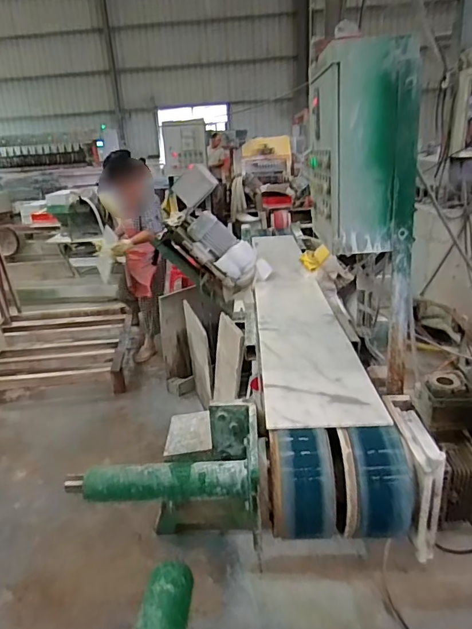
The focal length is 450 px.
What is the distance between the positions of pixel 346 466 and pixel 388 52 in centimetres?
93.6

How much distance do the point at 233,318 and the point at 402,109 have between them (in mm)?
1115

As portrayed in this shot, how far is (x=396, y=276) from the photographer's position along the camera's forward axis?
1.218m

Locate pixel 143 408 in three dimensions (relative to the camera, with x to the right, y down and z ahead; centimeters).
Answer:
(-52.0, 52.7, 255.8)

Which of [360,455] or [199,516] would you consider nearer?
[360,455]

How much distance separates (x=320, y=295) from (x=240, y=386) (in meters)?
0.590

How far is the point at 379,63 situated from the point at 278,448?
91.1 centimetres

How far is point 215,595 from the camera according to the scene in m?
1.504

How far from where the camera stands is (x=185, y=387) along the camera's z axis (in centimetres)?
265.5

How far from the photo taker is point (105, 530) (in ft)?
5.808

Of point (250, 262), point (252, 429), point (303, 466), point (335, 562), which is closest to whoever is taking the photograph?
point (303, 466)

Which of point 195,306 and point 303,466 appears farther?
point 195,306

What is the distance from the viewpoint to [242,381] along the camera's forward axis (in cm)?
185.9

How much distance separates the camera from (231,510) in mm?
1706

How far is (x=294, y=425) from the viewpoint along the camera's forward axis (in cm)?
110.9

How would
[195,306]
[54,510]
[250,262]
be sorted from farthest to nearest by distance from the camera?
[195,306], [250,262], [54,510]

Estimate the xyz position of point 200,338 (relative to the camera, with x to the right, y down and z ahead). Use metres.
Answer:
(-0.170, 0.118, 2.196)

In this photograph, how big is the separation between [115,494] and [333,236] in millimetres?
852

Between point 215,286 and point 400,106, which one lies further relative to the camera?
point 215,286

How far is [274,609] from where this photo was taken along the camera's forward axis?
56.92 inches

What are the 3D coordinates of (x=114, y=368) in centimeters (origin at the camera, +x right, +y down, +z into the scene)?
(-72.1, 32.1, 269.3)

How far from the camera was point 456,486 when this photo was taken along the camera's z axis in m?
1.041

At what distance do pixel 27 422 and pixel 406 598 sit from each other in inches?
78.09
